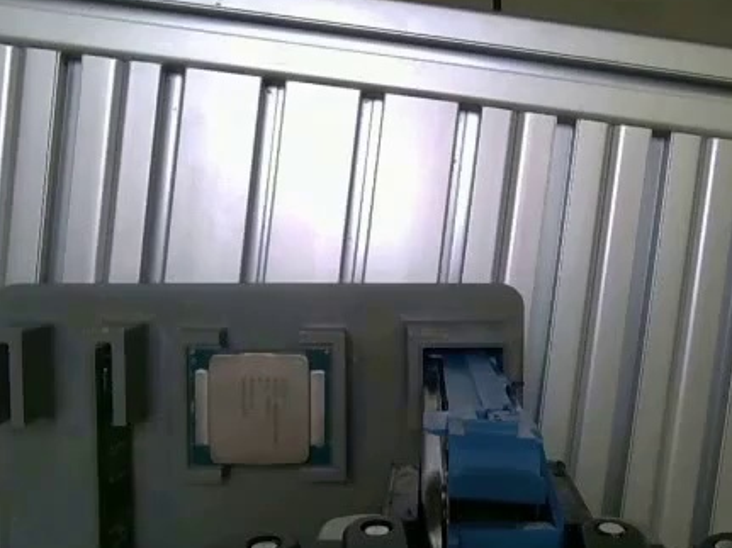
Query: How far is point (97, 480) from where the picture was taken, in mm? Return JSON.
Result: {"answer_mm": 250}
Query: Find the distance between point (148, 38) and point (48, 433). (in mm) Return JSON.
Result: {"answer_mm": 158}
Query: please estimate depth for point (595, 487)
(in mm) Return JSON.
Result: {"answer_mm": 271}
